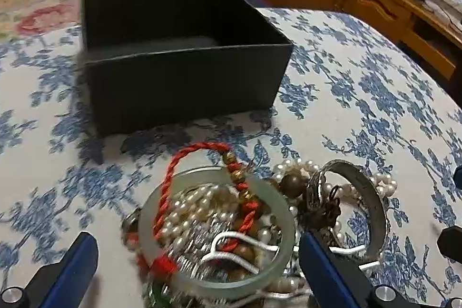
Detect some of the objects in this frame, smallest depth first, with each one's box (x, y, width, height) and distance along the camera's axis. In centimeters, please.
- jade bangle: [138, 167, 158, 133]; 10.8 cm
- silver bangle: [305, 159, 82, 104]; 14.4 cm
- pearl necklace: [272, 158, 126, 88]; 16.5 cm

